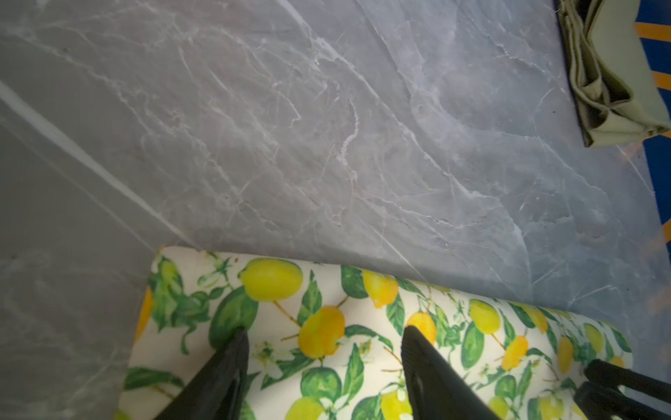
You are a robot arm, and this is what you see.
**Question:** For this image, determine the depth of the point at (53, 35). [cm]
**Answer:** 9.4

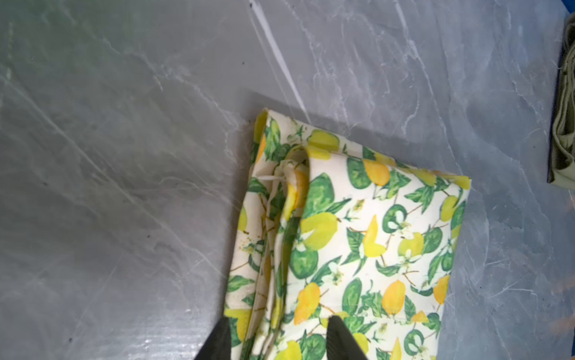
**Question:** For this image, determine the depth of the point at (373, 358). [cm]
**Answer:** 17.5

